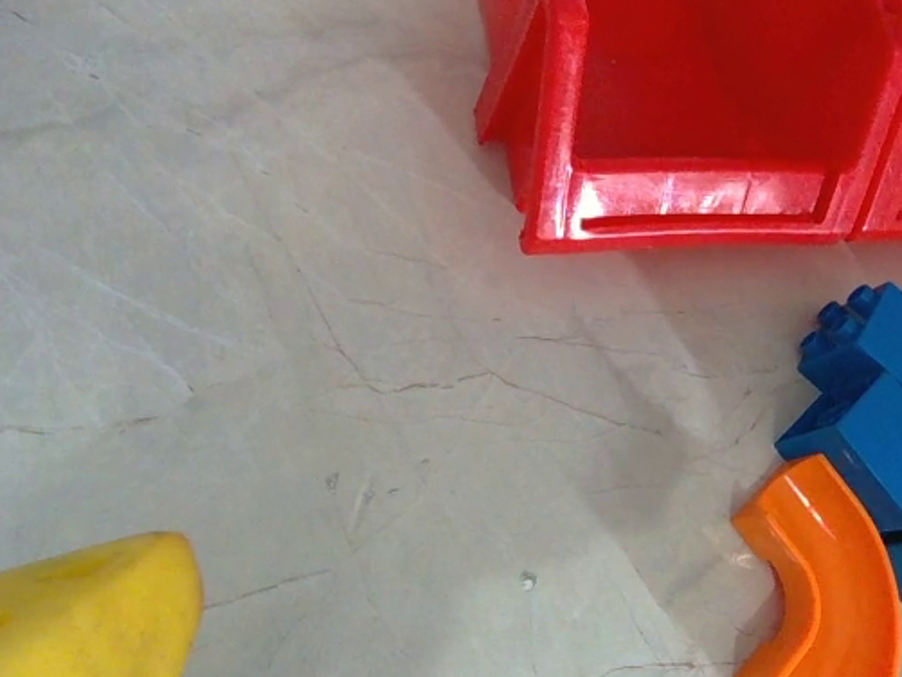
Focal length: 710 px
1. If the image gets a direction arrow showing which way the orange curved lego @ (x=827, y=674) must move to reach the gripper, does it point right or left?
left
2. Which sideways direction, right or left, would bring the gripper nearer to the orange curved lego @ (x=827, y=674) as the camera sees it?
right
